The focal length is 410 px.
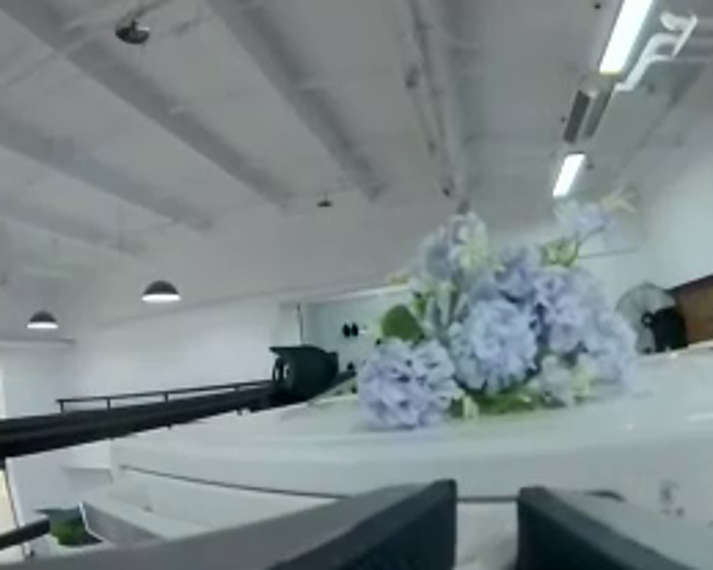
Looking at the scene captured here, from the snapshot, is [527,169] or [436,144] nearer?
[436,144]

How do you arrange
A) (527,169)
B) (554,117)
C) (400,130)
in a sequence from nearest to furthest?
(554,117)
(400,130)
(527,169)

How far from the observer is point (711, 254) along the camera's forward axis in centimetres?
349.9

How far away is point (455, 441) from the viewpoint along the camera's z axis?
0.142 m

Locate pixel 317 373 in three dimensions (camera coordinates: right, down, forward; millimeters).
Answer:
(-136, 297, 1439)

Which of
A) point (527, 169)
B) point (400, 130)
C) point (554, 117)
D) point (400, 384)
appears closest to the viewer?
point (400, 384)

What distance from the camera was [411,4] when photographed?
2596 millimetres

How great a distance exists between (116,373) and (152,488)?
765.7cm

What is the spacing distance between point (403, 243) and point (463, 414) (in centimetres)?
604.3

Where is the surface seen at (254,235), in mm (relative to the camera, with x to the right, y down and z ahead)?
(-1597, -758, 6678)

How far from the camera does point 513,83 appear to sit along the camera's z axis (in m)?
3.618

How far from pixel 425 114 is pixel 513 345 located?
4.194 meters

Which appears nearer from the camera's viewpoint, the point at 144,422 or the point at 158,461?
the point at 158,461

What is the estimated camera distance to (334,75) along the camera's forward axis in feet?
12.315

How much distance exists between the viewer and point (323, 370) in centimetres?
148.8

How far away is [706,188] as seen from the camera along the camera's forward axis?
3451 mm

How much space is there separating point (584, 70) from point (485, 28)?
115.8cm

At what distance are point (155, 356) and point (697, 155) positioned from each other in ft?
26.741

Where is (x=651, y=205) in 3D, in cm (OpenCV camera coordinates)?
(414.0, -119.0, 483.7)

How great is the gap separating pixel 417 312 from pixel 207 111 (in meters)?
4.818

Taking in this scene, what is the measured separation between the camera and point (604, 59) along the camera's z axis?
2290mm

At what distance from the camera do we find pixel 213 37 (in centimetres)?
324.1

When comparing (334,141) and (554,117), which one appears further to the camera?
(334,141)
